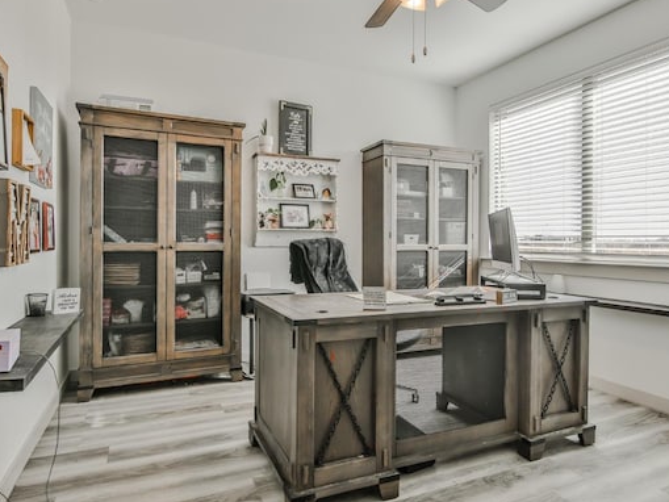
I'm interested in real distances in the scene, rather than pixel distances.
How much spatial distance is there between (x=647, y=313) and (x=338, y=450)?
2387 millimetres

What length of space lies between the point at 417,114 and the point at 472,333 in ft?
9.55

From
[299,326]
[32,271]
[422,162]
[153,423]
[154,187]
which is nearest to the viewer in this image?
[299,326]

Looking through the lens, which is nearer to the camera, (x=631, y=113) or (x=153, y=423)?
(x=153, y=423)

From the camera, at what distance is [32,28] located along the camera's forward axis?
2071mm

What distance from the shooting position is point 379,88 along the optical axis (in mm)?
4377

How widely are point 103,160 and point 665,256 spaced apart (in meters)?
3.97

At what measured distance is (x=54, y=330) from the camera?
1.71 metres

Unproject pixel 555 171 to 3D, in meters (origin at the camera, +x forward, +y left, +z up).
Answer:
(3.71, -1.91, 0.70)

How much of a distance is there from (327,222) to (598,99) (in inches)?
95.5

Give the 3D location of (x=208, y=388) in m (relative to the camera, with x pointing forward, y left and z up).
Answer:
(3.16, 0.98, -1.06)

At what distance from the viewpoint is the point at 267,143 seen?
3667mm

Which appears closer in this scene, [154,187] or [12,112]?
[12,112]

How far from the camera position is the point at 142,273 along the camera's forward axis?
306 centimetres

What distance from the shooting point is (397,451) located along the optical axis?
1.97m

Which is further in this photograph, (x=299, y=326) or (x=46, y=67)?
(x=46, y=67)

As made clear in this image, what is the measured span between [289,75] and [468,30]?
161 cm

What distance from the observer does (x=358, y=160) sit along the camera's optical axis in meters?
4.27

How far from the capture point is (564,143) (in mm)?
3624

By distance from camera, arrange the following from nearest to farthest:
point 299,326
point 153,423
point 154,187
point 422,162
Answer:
point 299,326, point 153,423, point 154,187, point 422,162

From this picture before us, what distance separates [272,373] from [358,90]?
324cm

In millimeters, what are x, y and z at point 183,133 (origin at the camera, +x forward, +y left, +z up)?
(3107, 1172, 910)

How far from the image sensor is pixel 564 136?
3.62 m
